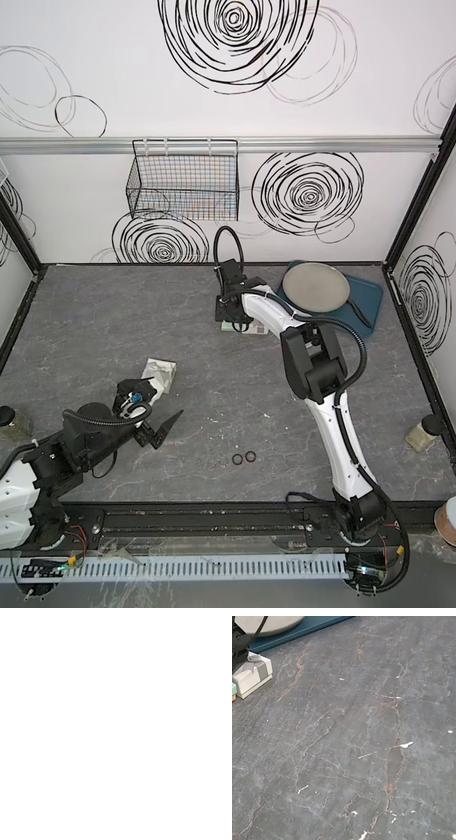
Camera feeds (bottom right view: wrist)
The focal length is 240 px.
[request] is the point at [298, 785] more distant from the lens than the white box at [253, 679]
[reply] No.
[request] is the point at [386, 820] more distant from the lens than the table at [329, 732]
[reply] No.
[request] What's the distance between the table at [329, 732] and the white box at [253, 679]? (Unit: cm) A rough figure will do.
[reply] About 16 centimetres.
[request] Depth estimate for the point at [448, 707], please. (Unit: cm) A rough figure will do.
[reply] About 38 centimetres.
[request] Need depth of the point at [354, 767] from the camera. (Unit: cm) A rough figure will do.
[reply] About 30 centimetres.
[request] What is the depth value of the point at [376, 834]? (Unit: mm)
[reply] About 252 millimetres.
